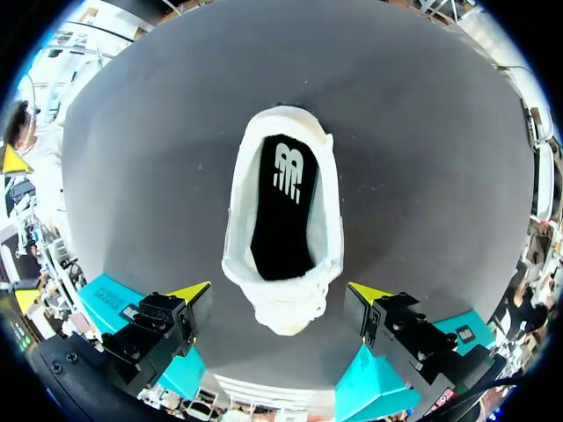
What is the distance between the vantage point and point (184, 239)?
275 millimetres

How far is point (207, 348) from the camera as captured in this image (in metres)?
0.365

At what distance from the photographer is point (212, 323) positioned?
0.325 m

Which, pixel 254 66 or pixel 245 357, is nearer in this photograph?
pixel 254 66

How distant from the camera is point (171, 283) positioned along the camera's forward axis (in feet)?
1.019

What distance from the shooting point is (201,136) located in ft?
0.742

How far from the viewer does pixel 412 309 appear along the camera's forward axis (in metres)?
0.057

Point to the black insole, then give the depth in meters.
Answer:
[282,211], 0.196 meters

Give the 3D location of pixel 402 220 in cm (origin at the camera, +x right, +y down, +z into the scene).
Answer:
(17.0, 0.7, 21.8)

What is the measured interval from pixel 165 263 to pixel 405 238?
410 millimetres

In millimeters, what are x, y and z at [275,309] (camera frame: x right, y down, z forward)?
(-5, 108, 194)

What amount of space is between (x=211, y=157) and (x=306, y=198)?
0.464 ft

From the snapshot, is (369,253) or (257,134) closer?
(257,134)

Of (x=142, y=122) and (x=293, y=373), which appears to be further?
(x=293, y=373)

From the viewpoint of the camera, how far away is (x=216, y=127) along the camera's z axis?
22.0 cm

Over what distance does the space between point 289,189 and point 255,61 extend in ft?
0.613

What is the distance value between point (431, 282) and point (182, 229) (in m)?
0.440

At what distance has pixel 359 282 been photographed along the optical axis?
0.825 ft
